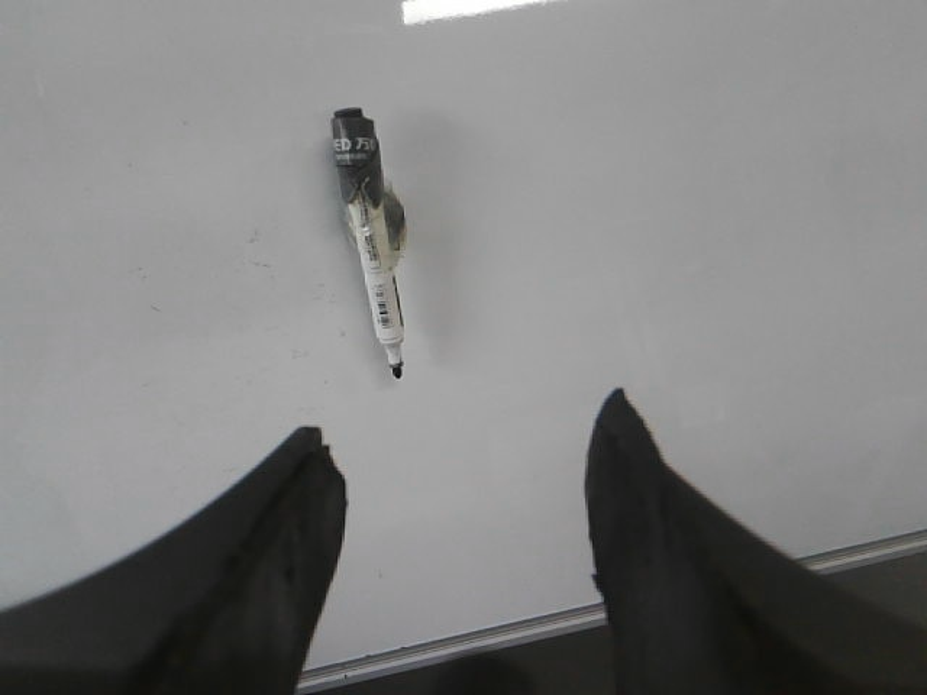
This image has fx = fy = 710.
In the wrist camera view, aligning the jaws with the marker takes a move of 3.8 centimetres to the left and 0.3 centimetres up.
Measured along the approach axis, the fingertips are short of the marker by 22.7 centimetres.
